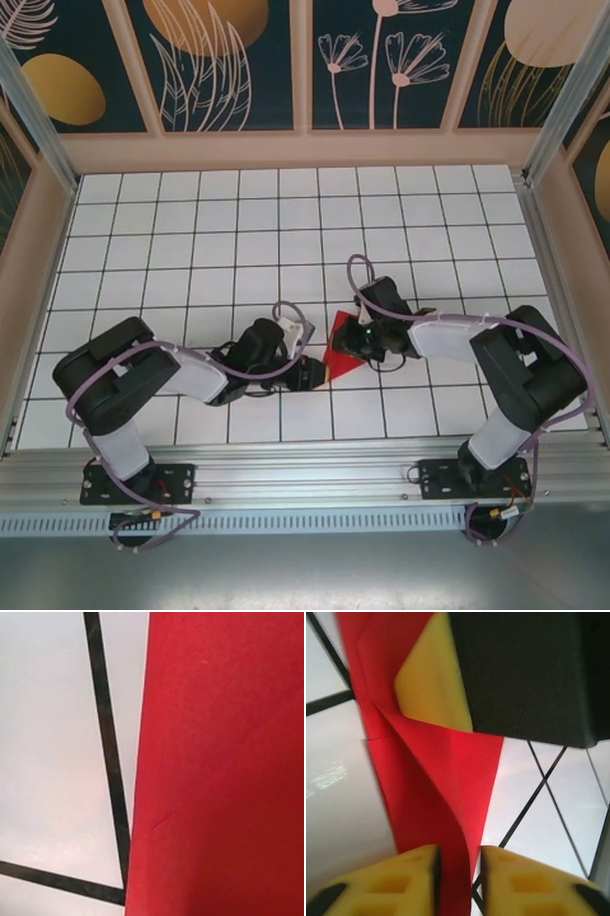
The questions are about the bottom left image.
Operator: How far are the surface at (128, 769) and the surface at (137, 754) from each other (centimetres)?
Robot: My estimate is 0.4 centimetres.
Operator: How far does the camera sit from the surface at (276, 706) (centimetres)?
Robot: It's about 7.0 centimetres away.
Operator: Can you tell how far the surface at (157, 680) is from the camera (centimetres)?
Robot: Looks like 8.4 centimetres.
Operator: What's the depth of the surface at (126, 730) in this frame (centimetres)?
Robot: Maybe 9.3 centimetres.
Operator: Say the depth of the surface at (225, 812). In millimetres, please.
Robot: Close to 80 millimetres.
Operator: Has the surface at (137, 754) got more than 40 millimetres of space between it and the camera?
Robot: Yes
